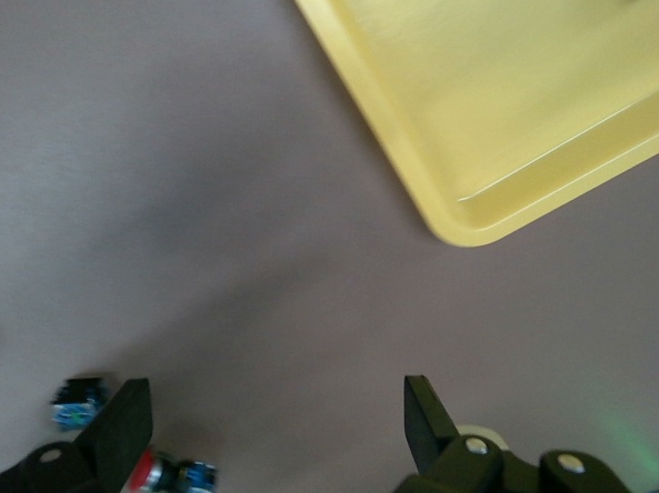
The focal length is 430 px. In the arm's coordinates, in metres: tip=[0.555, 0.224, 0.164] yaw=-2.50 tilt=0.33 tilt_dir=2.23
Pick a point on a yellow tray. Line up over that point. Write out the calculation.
Yellow tray: at (501, 77)
Spot straight below the gripper: (286, 212)
Error right in the picture ~ 0.142 m
Error up in the picture ~ 0.092 m
Picture right, in the arm's axes = (cos(yaw), sin(yaw)) = (cos(-2.50), sin(-2.50)) = (-0.801, -0.598)
Picture up, in the arm's axes = (-sin(yaw), cos(yaw)) = (0.598, -0.801)
Move = error right * picture right + error up * picture up = 0.142 * (-0.801, -0.598) + 0.092 * (0.598, -0.801) = (-0.059, -0.159) m
Goal = tip + move = (0.555, 0.224) + (-0.059, -0.159) = (0.496, 0.065) m
Distance to move = sqrt((-0.059)**2 + (-0.159)**2) = 0.170 m
Lined up already (within 0.02 m)? 0.170 >= 0.02, so no
